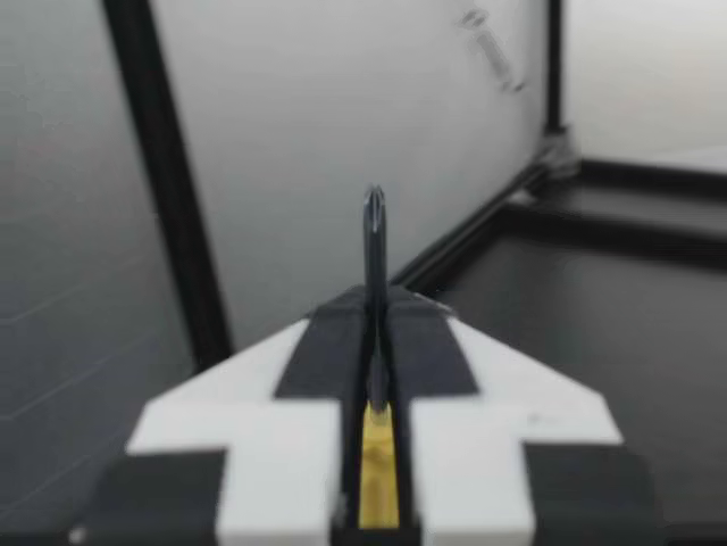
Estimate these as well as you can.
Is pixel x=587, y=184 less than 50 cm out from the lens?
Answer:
no
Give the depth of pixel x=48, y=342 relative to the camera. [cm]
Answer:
about 34 cm
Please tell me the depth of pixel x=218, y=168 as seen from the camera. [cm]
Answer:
about 41 cm
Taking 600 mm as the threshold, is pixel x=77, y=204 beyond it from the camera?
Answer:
no
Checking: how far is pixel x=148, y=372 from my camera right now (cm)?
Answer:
about 40 cm
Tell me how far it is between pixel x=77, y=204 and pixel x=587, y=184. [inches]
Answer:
about 24 in
